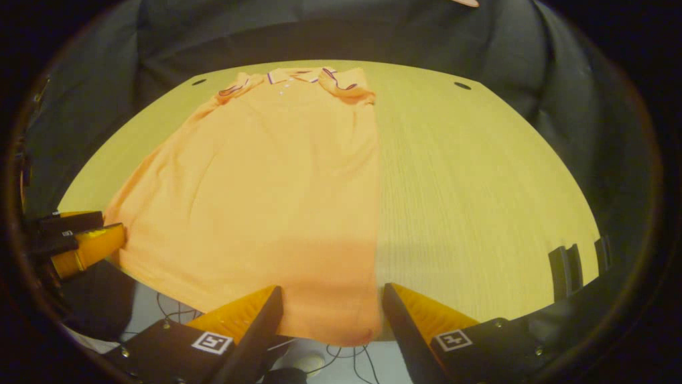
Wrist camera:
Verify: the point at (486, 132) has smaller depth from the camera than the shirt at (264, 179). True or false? false
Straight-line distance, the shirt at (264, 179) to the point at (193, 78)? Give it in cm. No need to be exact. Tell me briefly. As the crow flies, the shirt at (264, 179) to the point at (193, 78) is 78 cm.
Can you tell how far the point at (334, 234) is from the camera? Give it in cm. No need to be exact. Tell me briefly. From where the picture was taken, the point at (334, 234) is about 17 cm away.
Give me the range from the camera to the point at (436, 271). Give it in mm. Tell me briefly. The distance from the camera to the point at (436, 271) is 152 mm.
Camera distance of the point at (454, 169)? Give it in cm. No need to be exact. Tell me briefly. In this image, the depth of the point at (454, 169) is roughly 24 cm.
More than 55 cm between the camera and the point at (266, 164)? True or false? false
